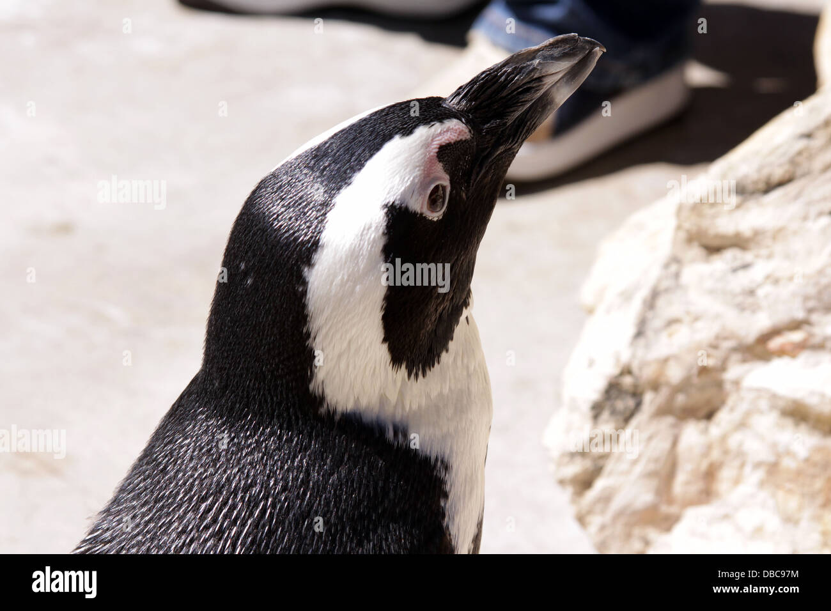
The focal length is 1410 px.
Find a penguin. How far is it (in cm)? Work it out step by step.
Location: (349, 342)
Endpoints: (229, 549), (553, 38)
Size in the image = sqrt((553 - 229)^2 + (549 - 38)^2) = 605 px
Physical size: about 23.0 cm
Distance from the camera = focal length * physical size / size in the image = 1410 * 23.0 / 605 = 53.6 cm
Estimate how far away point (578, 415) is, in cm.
77.6
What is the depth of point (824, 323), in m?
0.718
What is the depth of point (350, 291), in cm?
51.6
